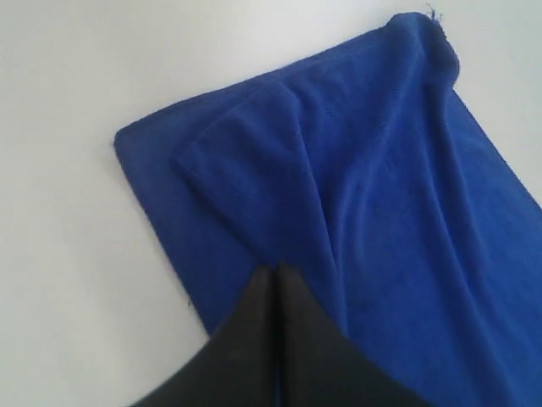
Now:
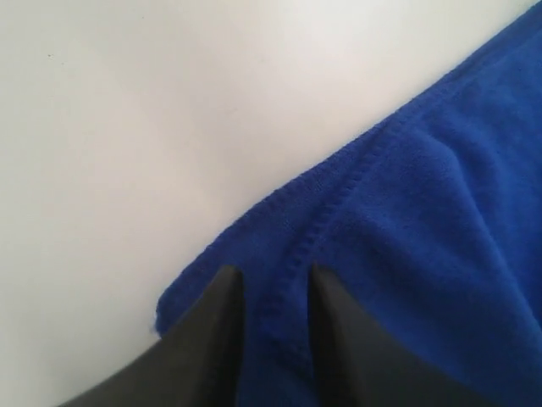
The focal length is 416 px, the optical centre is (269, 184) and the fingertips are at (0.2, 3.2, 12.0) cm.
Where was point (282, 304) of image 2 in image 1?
[185, 150]
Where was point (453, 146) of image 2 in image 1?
[298, 95]
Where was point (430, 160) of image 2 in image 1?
[282, 98]
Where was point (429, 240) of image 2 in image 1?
[270, 135]
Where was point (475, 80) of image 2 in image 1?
[322, 63]
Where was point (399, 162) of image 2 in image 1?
[265, 96]
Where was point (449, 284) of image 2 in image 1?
[275, 155]
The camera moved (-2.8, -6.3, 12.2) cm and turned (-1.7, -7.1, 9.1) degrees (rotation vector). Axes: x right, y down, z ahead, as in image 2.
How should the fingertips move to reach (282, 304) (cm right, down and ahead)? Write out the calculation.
In image 1: (185, 150)
Lens distortion: small
Without the rotation = (185, 150) rotated by (1.7, 7.1, -9.1) degrees = (232, 148)
Parallax in y = 148 - 304 = -156 px
Pixels from centre = 148 - 184 = -36 px
Depth = (focal length × move down - pixels from centre × move ahead) / parallax = (416 × (-6.3) - (-36) × 12.2) / (-156) = (-2620.8 - (-439.2)) / (-156) = -2181.6 / (-156) = 14.0 cm
Right of the camera = (x - centre x) × depth / focal length = (282 - 269) × 14.0 / 416 = 0.4 cm
Down from the camera = (y - centre y) × depth / focal length = (304 - 184) × 14.0 / 416 = 4.0 cm
Offset = (right, down, depth) - fingertips = (0.4, 4.0, 14.0) - (0.2, 3.2, 12.0) = (0.2, 0.8, 2.0) cm
Between the fingers? no
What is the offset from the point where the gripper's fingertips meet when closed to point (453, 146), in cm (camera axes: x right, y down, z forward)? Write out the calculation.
In image 1: (298, 95)
Lens distortion: small
Without the rotation = (298, 95) rotated by (1.7, 7.1, -9.1) degrees = (335, 73)
Parallax in x = 335 - 453 = -118 px
Pixels from centre = 335 - 269 = 66 px
Depth = (focal length × move right - pixels from centre × move ahead) / parallax = (416 × (-2.8) - 66 × 12.2) / (-118) = (-1164.8 - 805.2) / (-118) = -1970 / (-118) = 16.7 cm
Right of the camera = (x - centre x) × depth / focal length = (453 - 269) × 16.7 / 416 = 7.4 cm
Down from the camera = (y - centre y) × depth / focal length = (146 - 184) × 16.7 / 416 = -1.5 cm
Offset = (right, down, depth) - fingertips = (7.4, -1.5, 16.7) - (0.2, 3.2, 12.0) = (7.2, -4.7, 4.7) cm
Between the fingers? no
